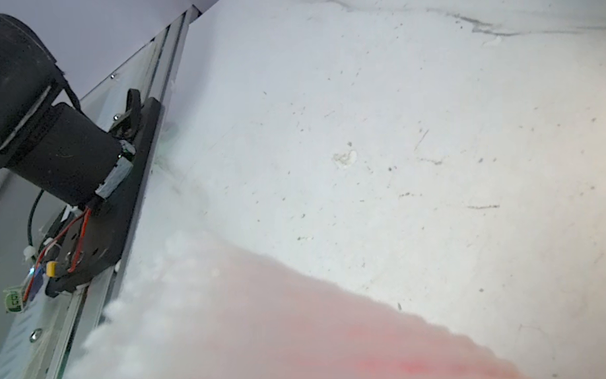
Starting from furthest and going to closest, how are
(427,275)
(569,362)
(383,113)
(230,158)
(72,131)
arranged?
(72,131)
(230,158)
(383,113)
(427,275)
(569,362)

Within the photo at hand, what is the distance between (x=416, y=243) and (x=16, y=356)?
32.3 centimetres

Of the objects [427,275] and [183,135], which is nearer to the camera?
[427,275]

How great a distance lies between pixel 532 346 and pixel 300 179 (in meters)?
0.159

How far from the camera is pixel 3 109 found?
35.3cm

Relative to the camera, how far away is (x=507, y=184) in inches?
6.25

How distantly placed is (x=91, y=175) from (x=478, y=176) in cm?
32.7

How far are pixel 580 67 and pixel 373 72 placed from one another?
126mm

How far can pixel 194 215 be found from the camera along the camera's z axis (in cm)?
31.4

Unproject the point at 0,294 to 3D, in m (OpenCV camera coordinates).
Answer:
(-0.260, 0.091, 0.468)

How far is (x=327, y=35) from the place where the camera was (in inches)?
13.38

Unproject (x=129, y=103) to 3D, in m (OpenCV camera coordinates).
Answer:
(-0.159, -0.074, 0.490)

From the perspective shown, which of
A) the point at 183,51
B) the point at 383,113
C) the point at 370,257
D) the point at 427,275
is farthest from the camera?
the point at 183,51

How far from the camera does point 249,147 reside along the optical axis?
1.043 ft

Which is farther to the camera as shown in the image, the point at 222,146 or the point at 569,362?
the point at 222,146

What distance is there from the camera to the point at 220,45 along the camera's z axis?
48.9 cm

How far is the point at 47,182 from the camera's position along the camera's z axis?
0.399 meters

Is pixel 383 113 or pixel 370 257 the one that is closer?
pixel 370 257

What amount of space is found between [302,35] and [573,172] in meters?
0.269

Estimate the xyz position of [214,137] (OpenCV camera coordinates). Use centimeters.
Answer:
(-6.2, -3.6, 36.6)

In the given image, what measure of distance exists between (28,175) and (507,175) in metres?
0.362

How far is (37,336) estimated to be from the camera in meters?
0.353

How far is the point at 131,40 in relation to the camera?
0.708 meters
